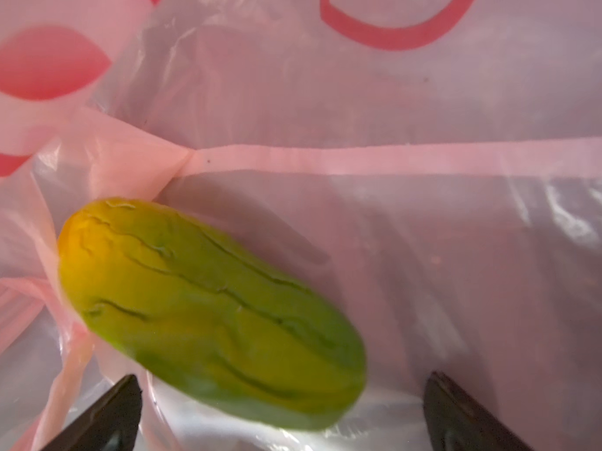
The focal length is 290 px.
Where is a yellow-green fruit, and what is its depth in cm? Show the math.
Position in the image: (124, 249)
Endpoints: (64, 224), (349, 406)
Size in the image = sqrt((349 - 64)**2 + (406 - 224)**2) = 338 px
True size ~ 11.5 cm
Depth = focal length * true size / size in the image = 290 * 11.5 / 338 = 9.9 cm
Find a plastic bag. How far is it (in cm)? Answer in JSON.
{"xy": [500, 245], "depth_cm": 8.9}
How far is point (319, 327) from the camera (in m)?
0.094
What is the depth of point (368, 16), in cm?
10.7
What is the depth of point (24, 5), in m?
0.192
